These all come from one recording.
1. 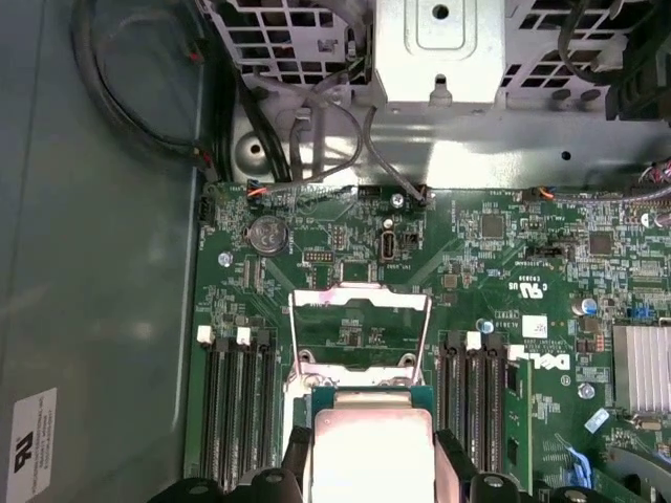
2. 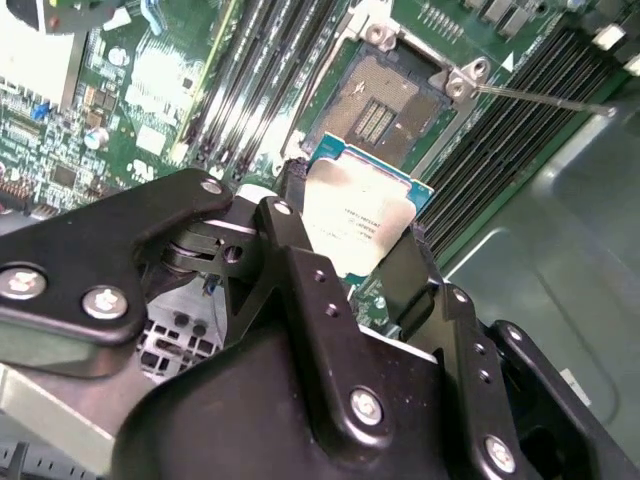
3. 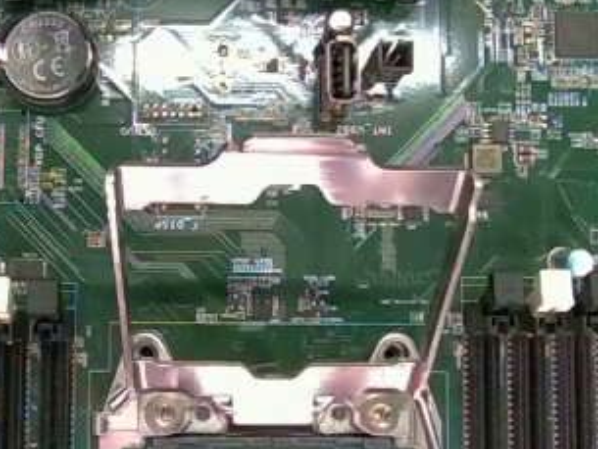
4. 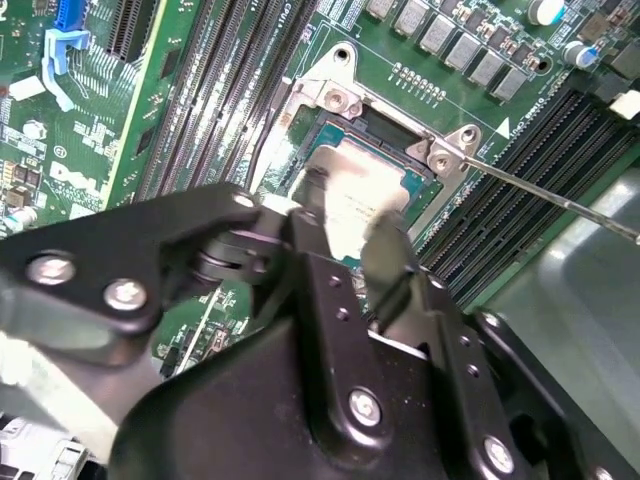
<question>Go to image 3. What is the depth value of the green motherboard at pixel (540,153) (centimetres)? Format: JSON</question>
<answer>{"answer_cm": 18.4}</answer>
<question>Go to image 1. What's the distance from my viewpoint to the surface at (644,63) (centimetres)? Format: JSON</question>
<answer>{"answer_cm": 16.7}</answer>
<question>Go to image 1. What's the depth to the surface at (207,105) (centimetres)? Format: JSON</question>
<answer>{"answer_cm": 24.1}</answer>
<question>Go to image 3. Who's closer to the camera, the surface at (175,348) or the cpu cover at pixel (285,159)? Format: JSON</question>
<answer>{"answer": "cpu cover at pixel (285,159)"}</answer>
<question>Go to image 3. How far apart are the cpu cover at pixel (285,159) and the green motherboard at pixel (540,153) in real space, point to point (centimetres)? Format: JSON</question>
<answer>{"answer_cm": 8.1}</answer>
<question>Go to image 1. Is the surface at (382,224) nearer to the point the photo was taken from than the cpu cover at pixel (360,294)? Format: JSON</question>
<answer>{"answer": false}</answer>
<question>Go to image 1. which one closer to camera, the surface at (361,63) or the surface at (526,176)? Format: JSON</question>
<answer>{"answer": "surface at (361,63)"}</answer>
